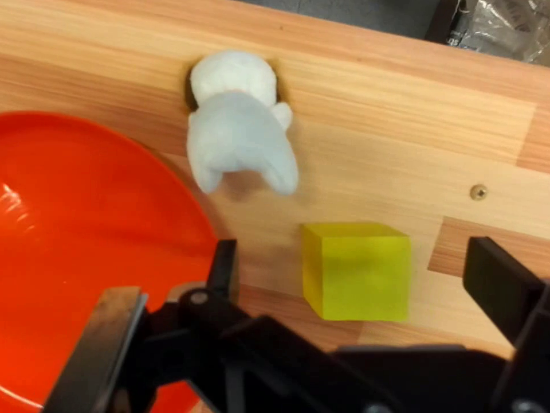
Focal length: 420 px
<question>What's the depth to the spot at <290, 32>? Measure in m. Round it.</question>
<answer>0.20 meters</answer>
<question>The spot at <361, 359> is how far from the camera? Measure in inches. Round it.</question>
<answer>4 inches</answer>
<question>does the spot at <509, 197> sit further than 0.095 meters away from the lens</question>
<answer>yes</answer>
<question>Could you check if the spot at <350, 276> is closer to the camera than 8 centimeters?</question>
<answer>no</answer>
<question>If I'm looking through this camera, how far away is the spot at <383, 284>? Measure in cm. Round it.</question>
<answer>18 centimeters</answer>
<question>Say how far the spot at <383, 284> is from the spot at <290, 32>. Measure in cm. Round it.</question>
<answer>12 centimeters</answer>
